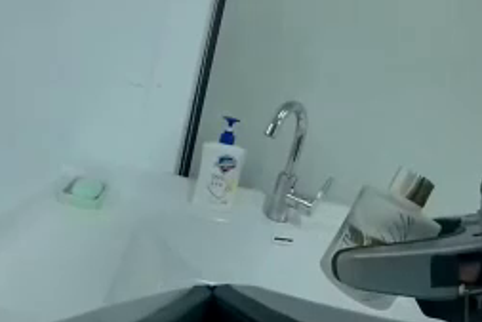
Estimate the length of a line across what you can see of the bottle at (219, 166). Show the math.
True size ≈ 19.4 cm
Endpoints: (212, 206), (230, 116)
Size in the image = √((230 - 212)² + (206 - 116)²) = 92 px
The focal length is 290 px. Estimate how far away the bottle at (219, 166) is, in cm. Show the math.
Distance = focal length · true size / size in the image = 290 · 19.4 / 92 = 61.2 cm
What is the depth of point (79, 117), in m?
0.658
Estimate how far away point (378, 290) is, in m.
0.155
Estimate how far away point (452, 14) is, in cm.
78.2
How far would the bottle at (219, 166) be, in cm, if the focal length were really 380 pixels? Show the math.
Distance = focal length · true size / size in the image = 380 · 19.4 / 92 = 80.1 cm
